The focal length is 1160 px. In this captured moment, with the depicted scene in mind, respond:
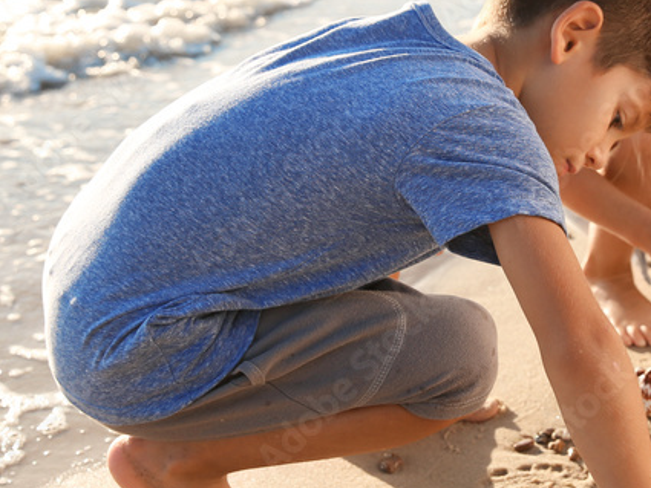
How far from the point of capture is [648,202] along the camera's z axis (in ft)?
9.87

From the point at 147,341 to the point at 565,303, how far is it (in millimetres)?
711

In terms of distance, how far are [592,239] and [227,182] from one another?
60.3 inches

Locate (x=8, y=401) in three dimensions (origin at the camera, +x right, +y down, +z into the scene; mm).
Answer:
(-733, 364, 2803)

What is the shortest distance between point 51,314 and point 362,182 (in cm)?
67

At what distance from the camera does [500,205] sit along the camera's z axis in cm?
173

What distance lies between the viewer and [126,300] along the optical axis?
2.03 m

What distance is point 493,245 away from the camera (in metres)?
1.79

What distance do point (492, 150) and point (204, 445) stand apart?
80cm

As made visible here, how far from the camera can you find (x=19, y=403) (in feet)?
9.18

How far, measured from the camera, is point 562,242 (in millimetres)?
1757

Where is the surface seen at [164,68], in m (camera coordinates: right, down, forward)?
(-0.67, -0.74, 4.91)

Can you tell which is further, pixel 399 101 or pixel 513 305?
pixel 513 305

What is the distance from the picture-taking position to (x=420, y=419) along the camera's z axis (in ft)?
7.41

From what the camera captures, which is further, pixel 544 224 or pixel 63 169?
pixel 63 169

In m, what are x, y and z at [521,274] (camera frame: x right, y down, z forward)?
(0.30, 0.05, 1.74)

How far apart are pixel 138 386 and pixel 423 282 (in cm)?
141

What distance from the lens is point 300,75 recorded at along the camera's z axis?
2004 mm

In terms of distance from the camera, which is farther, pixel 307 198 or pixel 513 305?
pixel 513 305

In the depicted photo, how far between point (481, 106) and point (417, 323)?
0.50 m

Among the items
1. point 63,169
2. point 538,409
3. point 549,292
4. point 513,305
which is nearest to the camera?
point 549,292

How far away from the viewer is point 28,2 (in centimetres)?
550

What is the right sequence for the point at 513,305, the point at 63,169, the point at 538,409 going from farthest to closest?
the point at 63,169 > the point at 513,305 > the point at 538,409
